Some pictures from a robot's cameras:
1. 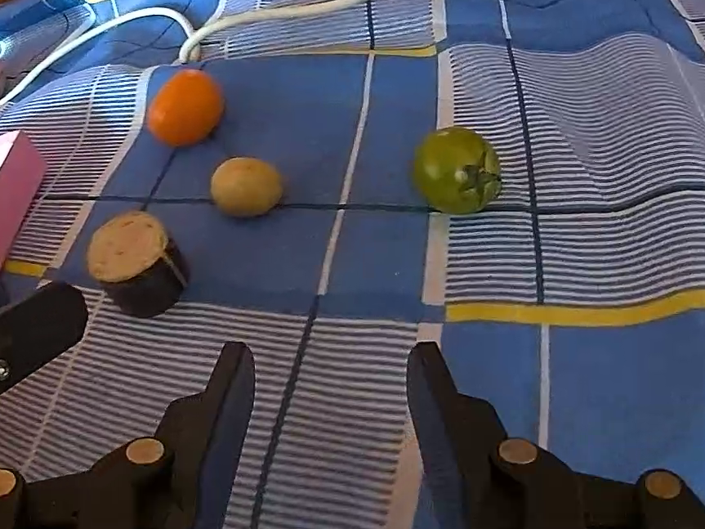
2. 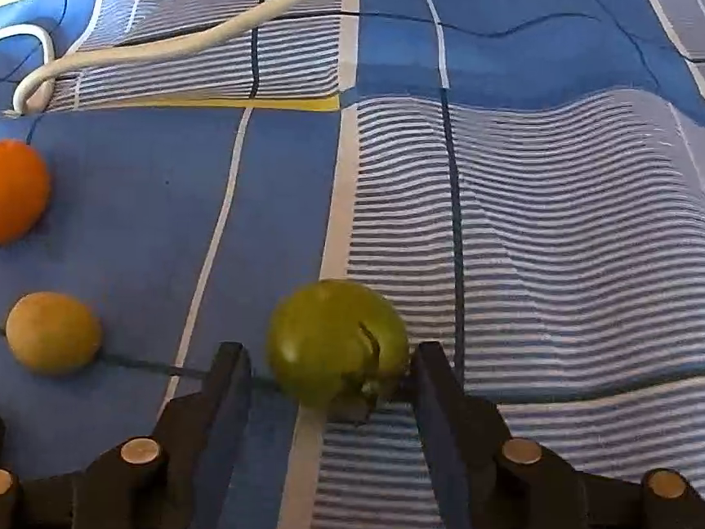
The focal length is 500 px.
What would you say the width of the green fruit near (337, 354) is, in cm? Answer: about 3.3 cm
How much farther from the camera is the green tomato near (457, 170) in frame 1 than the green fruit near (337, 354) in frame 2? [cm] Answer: 7.1 cm
